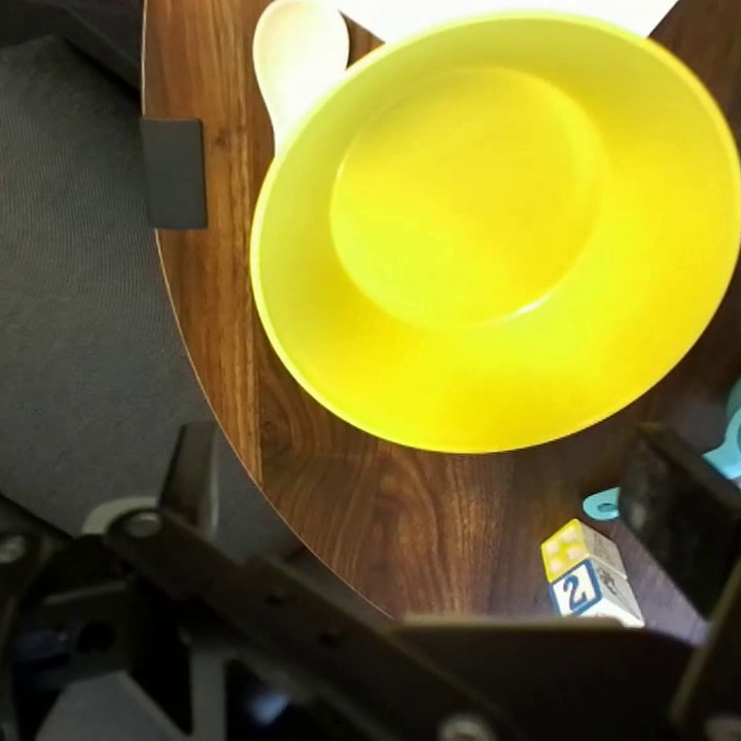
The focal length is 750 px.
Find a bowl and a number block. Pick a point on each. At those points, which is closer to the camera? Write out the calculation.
Bowl: pixel (497, 222), depth ~ 33.5 cm
Number block: pixel (588, 593), depth ~ 39.4 cm
Depths: 33.5 < 39.4
Closer to the camera: bowl
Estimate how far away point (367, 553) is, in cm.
45.9
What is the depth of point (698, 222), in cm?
26.8
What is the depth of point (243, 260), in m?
0.360
